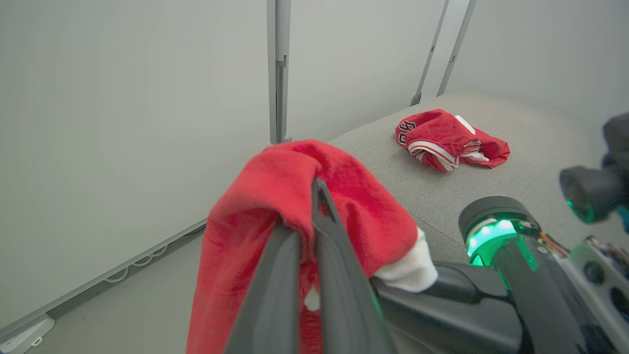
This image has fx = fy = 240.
Q: In this picture, how far from the camera is point <356, 80>? A rough figure will do. Tell me briefly.
A: I'd say 97 cm.
Q: Which is the more distant of point <111, 164> and point <124, 280>? Tell me briefly.
A: Point <124, 280> is deeper.
Q: For point <393, 175> and point <136, 241>, which is farther from the camera? Tell me briefly.
A: I think point <136, 241>.
